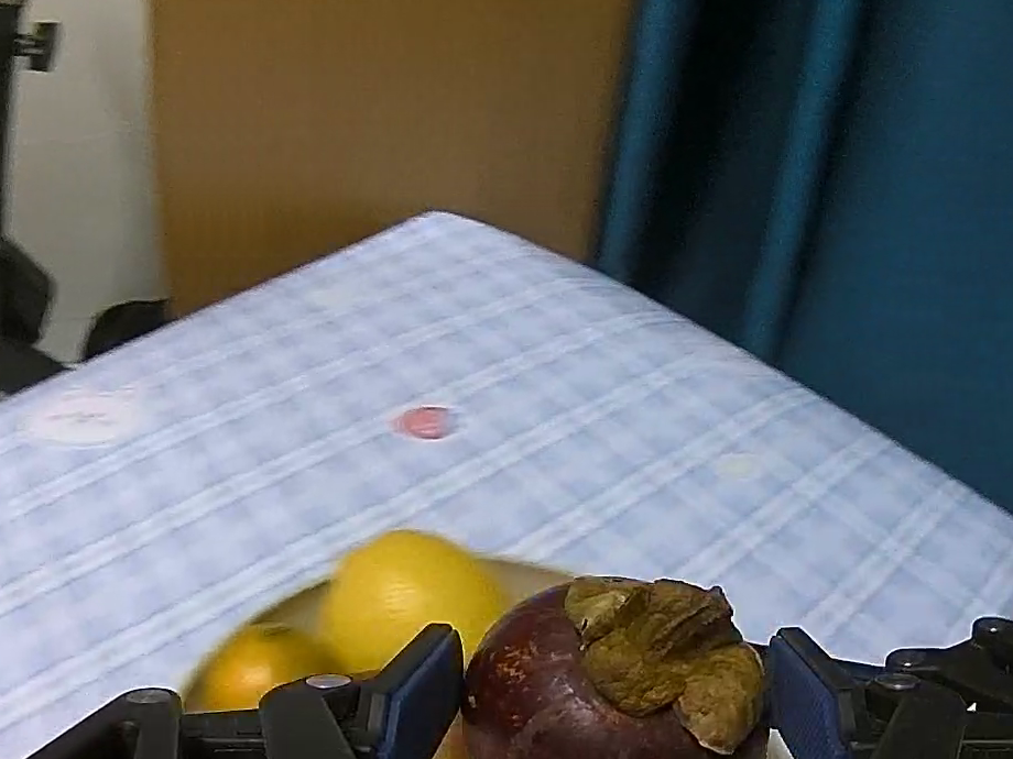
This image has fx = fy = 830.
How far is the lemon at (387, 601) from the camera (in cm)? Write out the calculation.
Actual size ~ 5.0 cm
Endpoints: (319, 614), (497, 582)
Apparent size = sqrt((497 - 319)**2 + (614 - 582)**2) = 181 px
Depth = focal length * actual size / apparent size = 830 * 5.0 / 181 = 22.9 cm
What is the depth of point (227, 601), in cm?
25.9
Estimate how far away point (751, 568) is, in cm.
31.2
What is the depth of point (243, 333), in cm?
37.8
